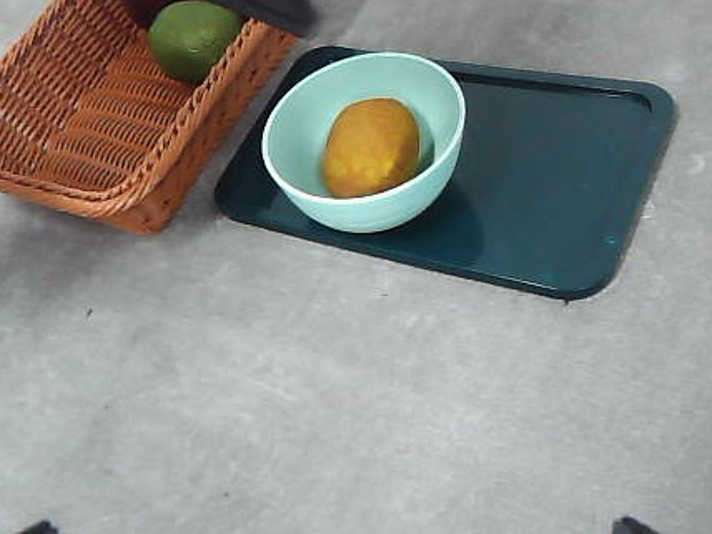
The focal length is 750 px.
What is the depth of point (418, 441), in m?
0.393
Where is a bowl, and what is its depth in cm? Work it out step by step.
Pixel: (296, 135)
Endpoints: (298, 208), (439, 67)
Apparent span = √((439 - 298)² + (208 - 67)²) = 199 px
Real span ≈ 11.9 cm
Depth = focal length × real span / apparent span = 750 × 11.9 / 199 = 44.8 cm
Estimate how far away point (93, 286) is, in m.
0.504
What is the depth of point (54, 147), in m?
0.576
